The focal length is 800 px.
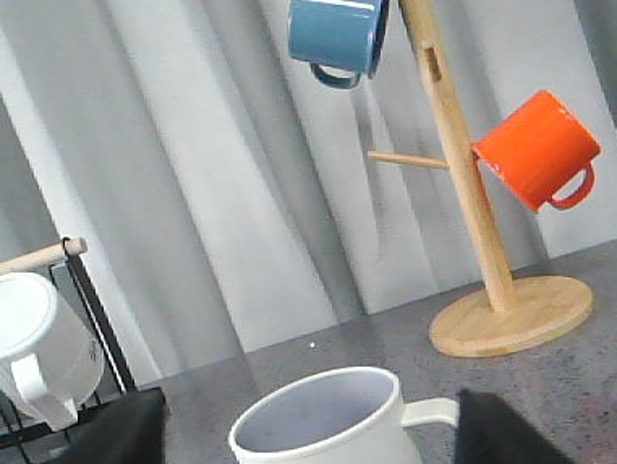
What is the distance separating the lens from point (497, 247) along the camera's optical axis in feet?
2.07

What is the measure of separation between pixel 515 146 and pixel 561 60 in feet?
0.56

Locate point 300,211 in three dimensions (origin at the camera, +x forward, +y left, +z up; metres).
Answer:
(0.812, 0.008, 0.021)

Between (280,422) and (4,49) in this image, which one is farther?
(4,49)

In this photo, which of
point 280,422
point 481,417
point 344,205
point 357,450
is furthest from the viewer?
point 344,205

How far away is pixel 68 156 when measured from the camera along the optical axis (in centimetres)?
78.8

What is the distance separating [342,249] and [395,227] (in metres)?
0.07

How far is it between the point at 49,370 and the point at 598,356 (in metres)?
0.39

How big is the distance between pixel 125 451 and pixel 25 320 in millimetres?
541

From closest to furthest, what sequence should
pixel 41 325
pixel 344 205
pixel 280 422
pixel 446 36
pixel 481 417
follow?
pixel 481 417 → pixel 280 422 → pixel 41 325 → pixel 446 36 → pixel 344 205

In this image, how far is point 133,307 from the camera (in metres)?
0.81

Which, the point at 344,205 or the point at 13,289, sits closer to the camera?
the point at 13,289

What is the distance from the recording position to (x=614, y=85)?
2.432 feet

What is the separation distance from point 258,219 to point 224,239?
4.1cm

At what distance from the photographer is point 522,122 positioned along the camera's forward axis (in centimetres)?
58.9

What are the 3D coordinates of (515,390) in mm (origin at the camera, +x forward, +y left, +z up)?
(527, -137, -105)

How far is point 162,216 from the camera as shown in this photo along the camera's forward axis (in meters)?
0.82

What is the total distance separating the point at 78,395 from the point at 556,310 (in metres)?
0.38

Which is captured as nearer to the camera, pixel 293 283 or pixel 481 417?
pixel 481 417

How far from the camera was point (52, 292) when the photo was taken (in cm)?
61.1

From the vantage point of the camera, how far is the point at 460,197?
627 millimetres

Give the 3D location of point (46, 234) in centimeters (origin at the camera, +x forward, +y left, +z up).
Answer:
(82.5, 27.1, -0.3)

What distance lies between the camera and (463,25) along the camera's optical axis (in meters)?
0.72
